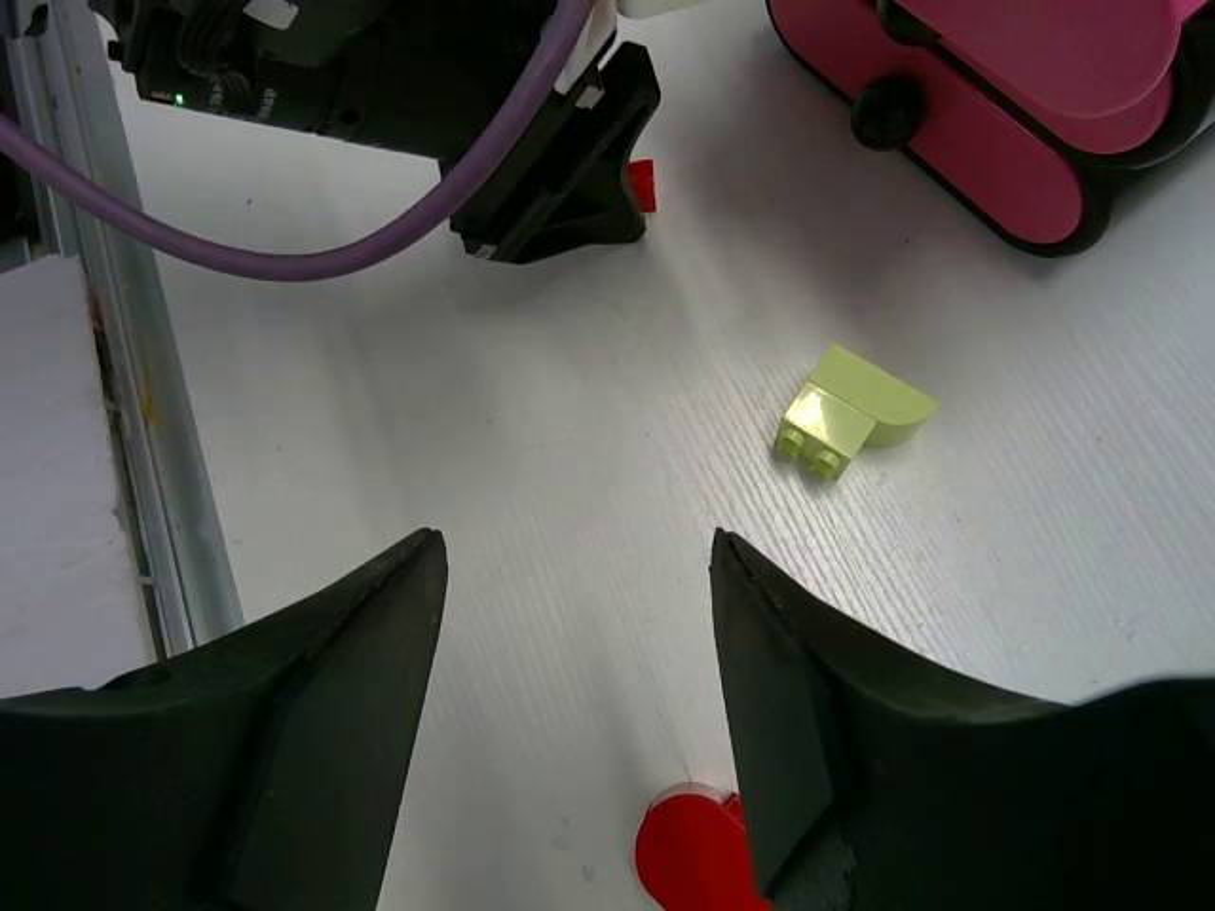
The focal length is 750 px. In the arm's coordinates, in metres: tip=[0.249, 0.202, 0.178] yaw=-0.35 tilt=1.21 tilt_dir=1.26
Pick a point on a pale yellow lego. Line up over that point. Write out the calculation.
Pale yellow lego: at (855, 407)
Where the gripper would land: (633, 632)
Gap right in the image ≈ 0.088 m
Gap up in the image ≈ 0.082 m
Image right, in the arm's axes = (cos(yaw), sin(yaw)) = (cos(-0.35), sin(-0.35)) = (0.939, -0.343)
Image up, in the arm's axes = (-sin(yaw), cos(yaw)) = (0.343, 0.939)
Move = gap right * image right + gap up * image up = 0.088 * (0.939, -0.343) + 0.082 * (0.343, 0.939) = (0.111, 0.047) m
New position = tip + move = (0.249, 0.202) + (0.111, 0.047) = (0.360, 0.249) m
Distance to move = sqrt(0.111^2 + 0.047^2) = 0.121 m
Lined up before moving (within 0.02 m)? 0.121 >= 0.02, so no
